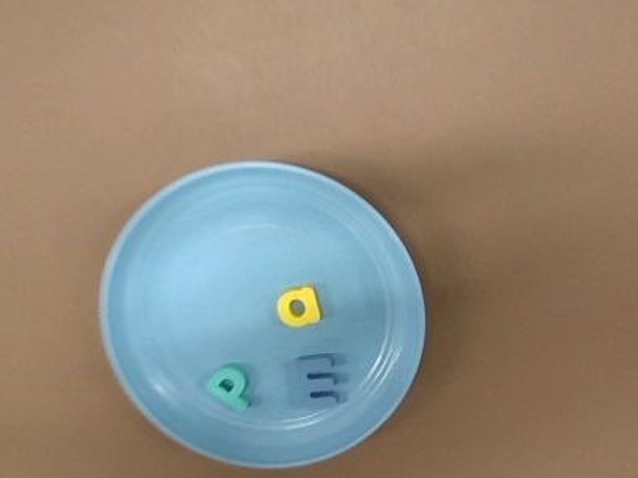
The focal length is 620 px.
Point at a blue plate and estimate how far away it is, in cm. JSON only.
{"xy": [263, 307], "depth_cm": 39.7}
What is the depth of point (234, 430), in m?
0.415
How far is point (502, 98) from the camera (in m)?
0.353
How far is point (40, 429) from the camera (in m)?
0.439
